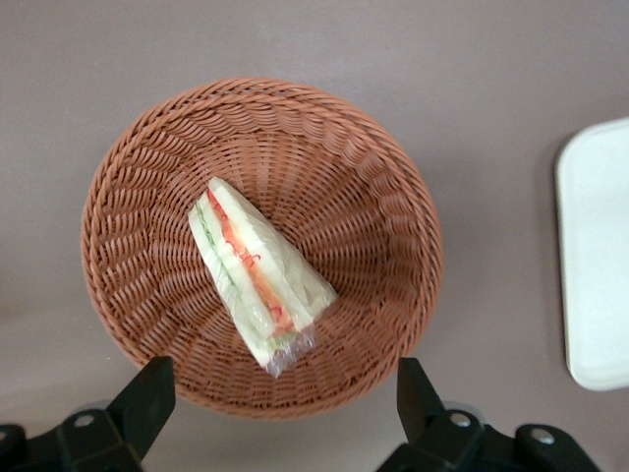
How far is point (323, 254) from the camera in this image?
347 mm

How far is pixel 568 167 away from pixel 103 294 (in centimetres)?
41.5

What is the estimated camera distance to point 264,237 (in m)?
0.28

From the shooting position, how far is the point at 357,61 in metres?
0.32

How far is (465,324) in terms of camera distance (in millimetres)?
383

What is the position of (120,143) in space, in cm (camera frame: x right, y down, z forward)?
(-14.5, -7.2, 27.9)

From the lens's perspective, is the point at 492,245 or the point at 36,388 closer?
the point at 492,245

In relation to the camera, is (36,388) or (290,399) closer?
(290,399)

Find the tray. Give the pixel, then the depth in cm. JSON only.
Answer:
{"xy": [594, 255], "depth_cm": 35.8}

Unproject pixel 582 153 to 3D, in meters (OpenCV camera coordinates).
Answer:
(0.232, -0.076, 0.331)

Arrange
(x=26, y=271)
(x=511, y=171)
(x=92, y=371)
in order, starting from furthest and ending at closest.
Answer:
(x=92, y=371)
(x=26, y=271)
(x=511, y=171)

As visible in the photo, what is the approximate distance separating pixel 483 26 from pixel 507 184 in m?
0.13

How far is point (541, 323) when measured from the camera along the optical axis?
0.38 metres

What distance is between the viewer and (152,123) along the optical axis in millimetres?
274

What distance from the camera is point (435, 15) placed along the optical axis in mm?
304

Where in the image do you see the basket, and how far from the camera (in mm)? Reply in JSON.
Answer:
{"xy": [364, 197], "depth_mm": 335}

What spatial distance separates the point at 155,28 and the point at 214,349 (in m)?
0.29

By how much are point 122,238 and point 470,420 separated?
308 mm

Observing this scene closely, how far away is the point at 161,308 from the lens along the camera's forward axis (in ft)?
1.18
